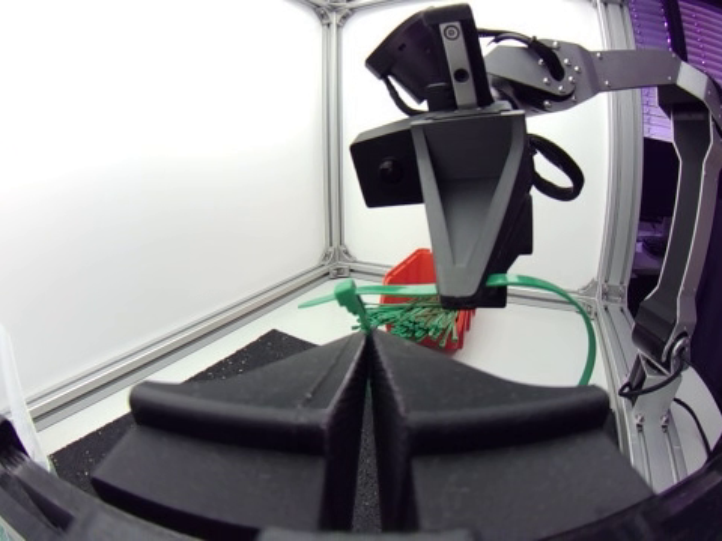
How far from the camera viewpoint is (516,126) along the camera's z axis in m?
0.116

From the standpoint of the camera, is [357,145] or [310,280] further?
[310,280]

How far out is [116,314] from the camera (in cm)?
45.7

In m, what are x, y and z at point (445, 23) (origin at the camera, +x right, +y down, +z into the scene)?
(0.035, -0.101, 0.110)

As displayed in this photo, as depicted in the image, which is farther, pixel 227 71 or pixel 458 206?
pixel 227 71

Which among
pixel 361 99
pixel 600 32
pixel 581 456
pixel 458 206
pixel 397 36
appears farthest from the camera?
pixel 361 99

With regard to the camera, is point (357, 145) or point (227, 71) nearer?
point (357, 145)

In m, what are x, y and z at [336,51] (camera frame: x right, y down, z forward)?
(-0.070, -0.587, 0.781)

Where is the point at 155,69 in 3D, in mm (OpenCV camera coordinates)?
(-350, -328, 422)

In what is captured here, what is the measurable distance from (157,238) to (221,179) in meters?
0.178

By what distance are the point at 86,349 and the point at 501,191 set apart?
597mm

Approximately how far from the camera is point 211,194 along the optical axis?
0.598 m

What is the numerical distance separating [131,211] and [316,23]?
0.677 m

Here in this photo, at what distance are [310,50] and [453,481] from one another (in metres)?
0.934

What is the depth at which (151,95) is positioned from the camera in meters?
0.432

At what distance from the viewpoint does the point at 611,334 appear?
1.615 feet

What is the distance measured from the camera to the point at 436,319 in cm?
51.5

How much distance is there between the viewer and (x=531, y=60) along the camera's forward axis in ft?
0.621

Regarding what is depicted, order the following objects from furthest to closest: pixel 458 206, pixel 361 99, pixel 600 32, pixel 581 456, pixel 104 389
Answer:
1. pixel 361 99
2. pixel 600 32
3. pixel 104 389
4. pixel 458 206
5. pixel 581 456

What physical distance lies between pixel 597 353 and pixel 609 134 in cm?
45.6

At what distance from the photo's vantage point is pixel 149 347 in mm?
492

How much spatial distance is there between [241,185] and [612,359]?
0.763 m

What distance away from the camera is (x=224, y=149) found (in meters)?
0.602
